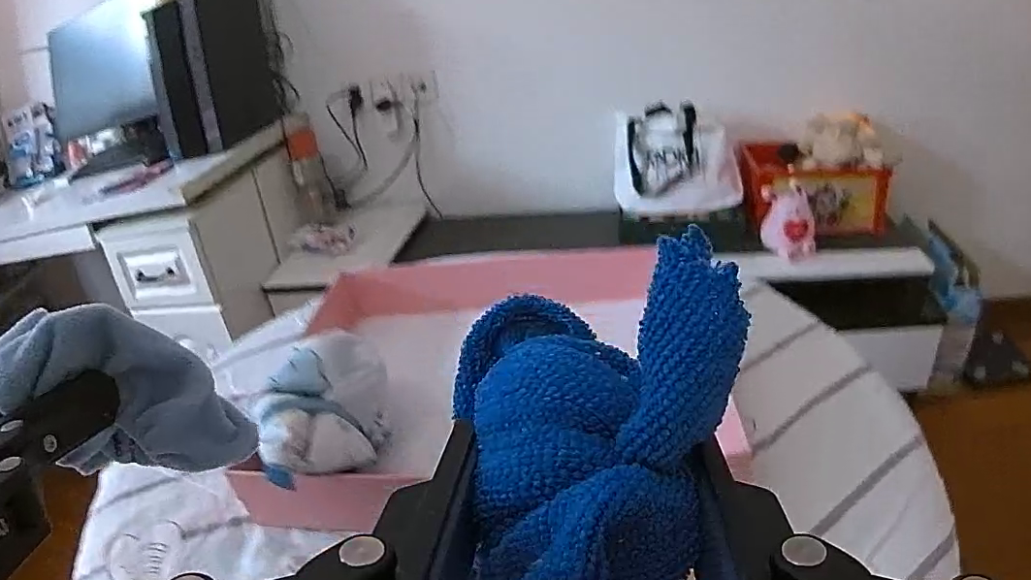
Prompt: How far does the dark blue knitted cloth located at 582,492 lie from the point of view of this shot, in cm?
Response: 8.7

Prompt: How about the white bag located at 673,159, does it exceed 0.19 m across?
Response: yes

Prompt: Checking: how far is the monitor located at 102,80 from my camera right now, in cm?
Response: 113.8

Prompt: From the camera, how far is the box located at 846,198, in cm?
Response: 123.0

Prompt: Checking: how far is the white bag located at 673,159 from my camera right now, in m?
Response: 1.271

